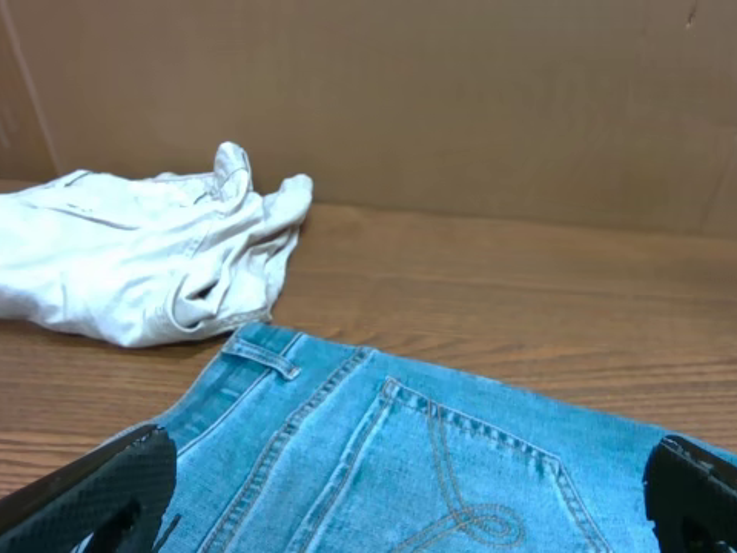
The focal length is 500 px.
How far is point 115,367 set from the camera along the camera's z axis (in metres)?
0.361

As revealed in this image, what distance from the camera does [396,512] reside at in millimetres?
246

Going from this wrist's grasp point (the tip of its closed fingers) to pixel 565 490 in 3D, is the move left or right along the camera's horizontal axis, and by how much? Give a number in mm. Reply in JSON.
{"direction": "right", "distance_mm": 100}

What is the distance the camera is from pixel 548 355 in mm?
383

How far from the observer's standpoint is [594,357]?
0.382 metres

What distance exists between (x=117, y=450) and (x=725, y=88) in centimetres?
64.3

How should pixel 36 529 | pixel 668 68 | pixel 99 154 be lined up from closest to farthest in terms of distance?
pixel 36 529 < pixel 668 68 < pixel 99 154

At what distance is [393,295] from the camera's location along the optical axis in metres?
0.452

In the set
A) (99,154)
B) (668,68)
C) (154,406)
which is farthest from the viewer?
(99,154)

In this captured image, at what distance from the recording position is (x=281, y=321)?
412mm

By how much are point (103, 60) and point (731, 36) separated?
670 millimetres

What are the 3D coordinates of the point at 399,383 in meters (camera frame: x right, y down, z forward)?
(0.021, 0.068, 0.317)

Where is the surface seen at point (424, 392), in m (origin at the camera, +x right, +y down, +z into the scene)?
(0.036, 0.073, 0.313)

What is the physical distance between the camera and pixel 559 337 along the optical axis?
40.3 centimetres

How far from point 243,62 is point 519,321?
0.401m

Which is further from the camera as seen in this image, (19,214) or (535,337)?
(19,214)

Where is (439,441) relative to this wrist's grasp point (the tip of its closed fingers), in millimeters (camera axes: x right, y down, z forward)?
(34, 61, 190)

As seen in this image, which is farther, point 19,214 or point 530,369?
point 19,214

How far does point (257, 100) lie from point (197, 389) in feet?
1.234

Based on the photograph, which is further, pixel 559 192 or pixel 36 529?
pixel 559 192

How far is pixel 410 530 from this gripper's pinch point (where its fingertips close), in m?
0.168

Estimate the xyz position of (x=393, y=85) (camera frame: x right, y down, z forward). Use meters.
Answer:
(0.029, -0.209, 0.545)

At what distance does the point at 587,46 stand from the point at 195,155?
45.9 centimetres

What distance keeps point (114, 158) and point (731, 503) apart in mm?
693

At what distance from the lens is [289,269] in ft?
1.588

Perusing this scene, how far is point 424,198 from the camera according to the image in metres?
0.610

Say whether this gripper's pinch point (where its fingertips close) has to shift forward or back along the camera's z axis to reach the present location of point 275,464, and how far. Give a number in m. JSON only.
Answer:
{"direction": "forward", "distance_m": 0.164}
